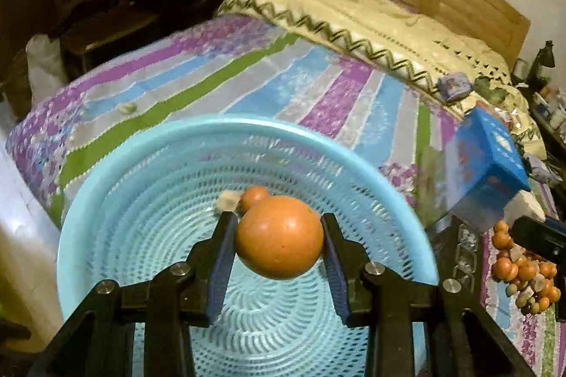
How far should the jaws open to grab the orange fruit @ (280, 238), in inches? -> 1.4
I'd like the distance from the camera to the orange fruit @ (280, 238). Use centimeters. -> 9.3
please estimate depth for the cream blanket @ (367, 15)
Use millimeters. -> 957
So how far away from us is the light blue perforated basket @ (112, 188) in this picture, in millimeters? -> 212
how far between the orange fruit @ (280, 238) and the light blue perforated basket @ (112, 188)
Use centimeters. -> 20.2
